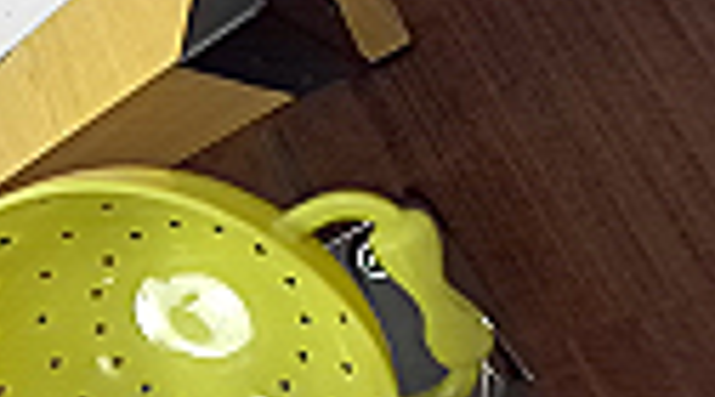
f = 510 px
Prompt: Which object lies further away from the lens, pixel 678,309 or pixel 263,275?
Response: Pixel 678,309.

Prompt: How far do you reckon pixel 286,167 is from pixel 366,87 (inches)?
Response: 9.3 inches.

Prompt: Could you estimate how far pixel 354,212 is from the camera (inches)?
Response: 6.1 inches.

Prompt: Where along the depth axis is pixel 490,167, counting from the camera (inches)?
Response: 38.0 inches.

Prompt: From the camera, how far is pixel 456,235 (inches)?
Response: 39.2 inches.

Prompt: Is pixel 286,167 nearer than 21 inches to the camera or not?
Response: Nope.

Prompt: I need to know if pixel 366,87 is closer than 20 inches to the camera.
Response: Nope.

